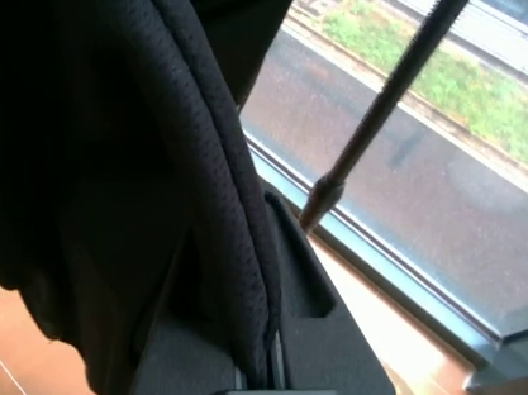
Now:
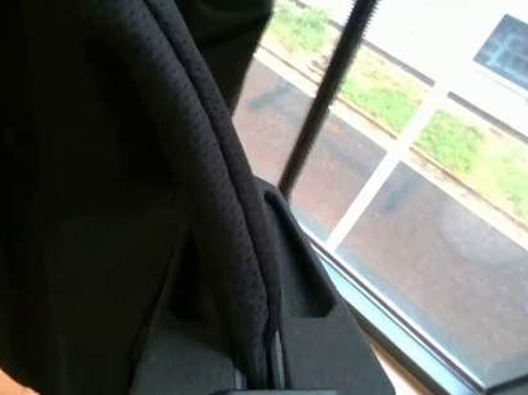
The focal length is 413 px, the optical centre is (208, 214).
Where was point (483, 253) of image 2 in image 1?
[508, 209]
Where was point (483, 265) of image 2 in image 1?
[507, 220]
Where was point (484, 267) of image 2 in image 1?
[508, 223]
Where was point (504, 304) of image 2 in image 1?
[527, 258]
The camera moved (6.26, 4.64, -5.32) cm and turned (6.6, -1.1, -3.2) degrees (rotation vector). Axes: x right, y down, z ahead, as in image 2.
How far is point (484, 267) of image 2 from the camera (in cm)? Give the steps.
Same point in image 1: (508, 223)
Lens distortion: small
Without the rotation = (508, 223) rotated by (-6.6, 1.1, 3.2) degrees = (522, 289)
Shift in x = 522 - 484 = 38 px
Pixels from centre = 522 - 208 = 314 px
Depth = (focal length * move right - pixels from centre * move ahead) / shift = (413 * 6.26 - 314 * (-5.32)) / 38 = (2585.38 - (-1670.48)) / 38 = 4255.86 / 38 = 112.0 cm
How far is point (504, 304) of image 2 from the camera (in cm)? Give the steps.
Same point in image 1: (527, 258)
Lens distortion: small
Without the rotation = (527, 258) rotated by (-6.6, 1.1, 3.2) degrees = (543, 327)
Shift in x = 543 - 504 = 39 px
Pixels from centre = 543 - 208 = 335 px
Depth = (focal length * move right - pixels from centre * move ahead) / shift = (413 * 6.26 - 335 * (-5.32)) / 39 = (2585.38 - (-1782.2)) / 39 = 4367.58 / 39 = 112.0 cm
